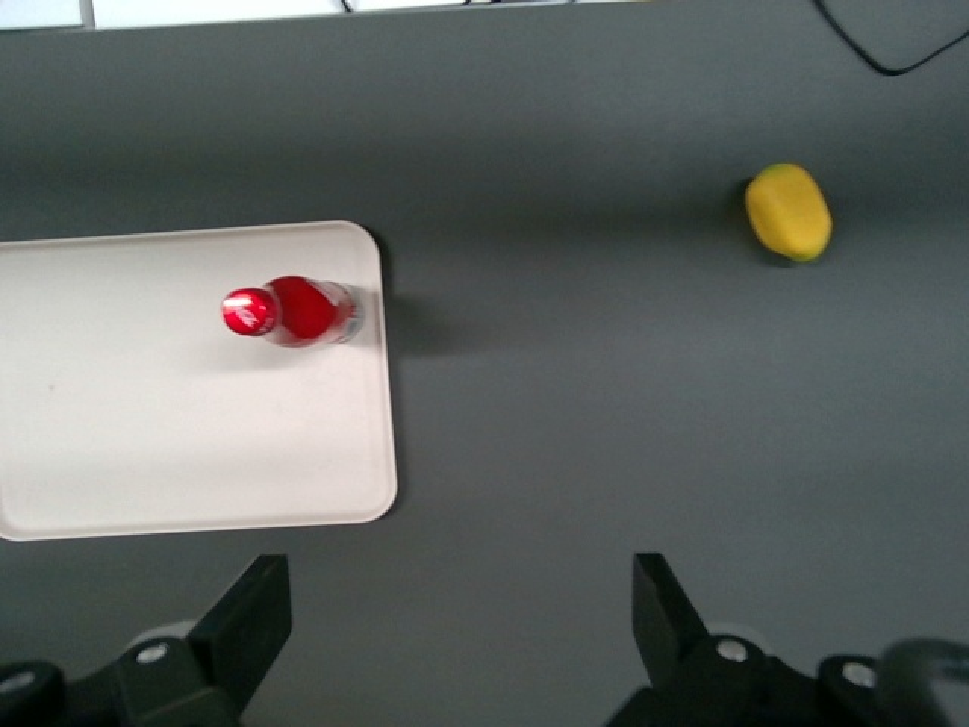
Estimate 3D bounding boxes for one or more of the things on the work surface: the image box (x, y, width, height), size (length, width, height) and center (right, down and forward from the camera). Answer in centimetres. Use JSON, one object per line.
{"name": "yellow mango", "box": [745, 164, 88, 98], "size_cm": [8.0, 5.0, 4.9], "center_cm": [24.9, -12.3, 48.5]}

